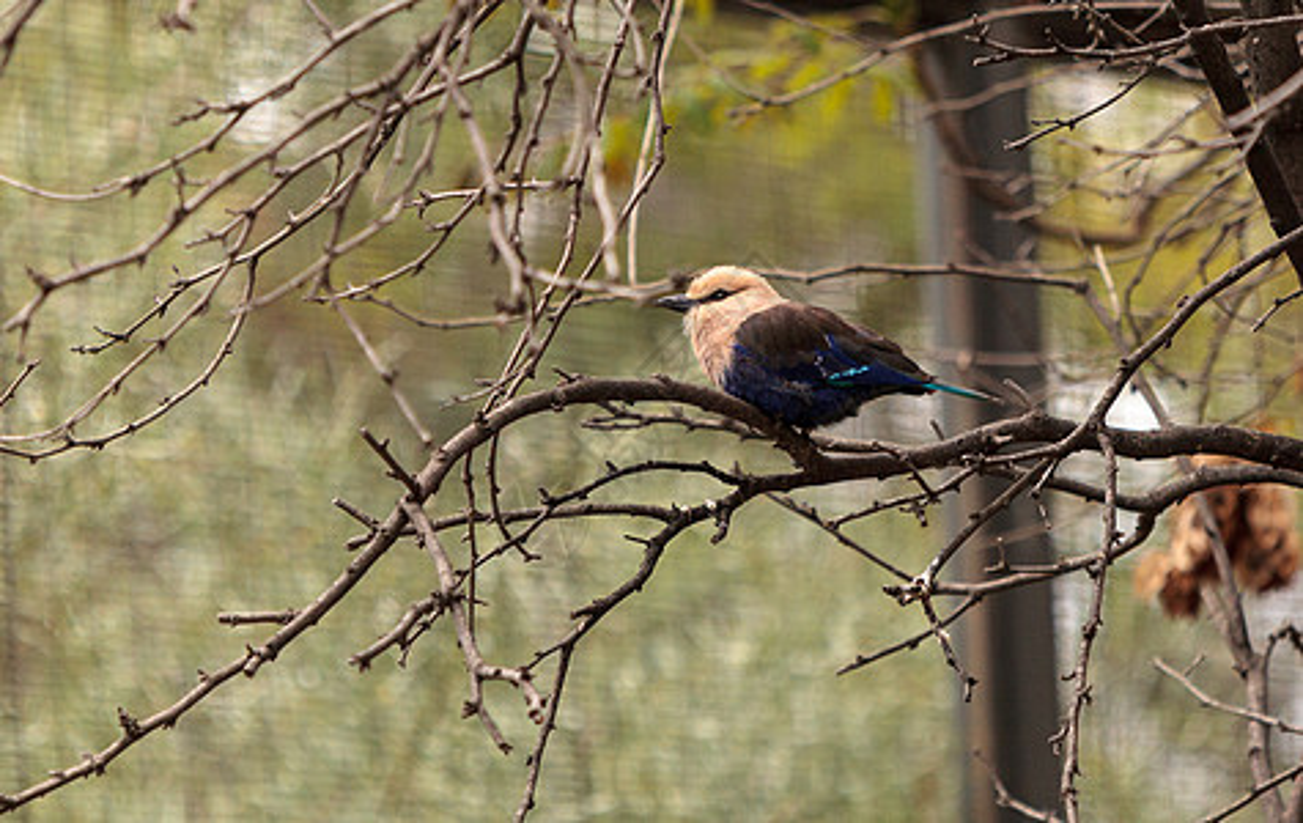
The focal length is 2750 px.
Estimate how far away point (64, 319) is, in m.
2.26
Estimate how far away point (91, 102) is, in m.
2.30
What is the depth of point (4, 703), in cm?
219.7
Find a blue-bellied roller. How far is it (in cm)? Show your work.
Pixel: (794, 352)
Opposite edges: (659, 303), (994, 399)
Apparent size = sqrt((994 - 659)**2 + (399 - 303)**2) = 348 px
Physical size ~ 25.5 cm
Distance from the camera = focal length * physical size / apparent size = 2750 * 25.5 / 348 = 201.5 cm
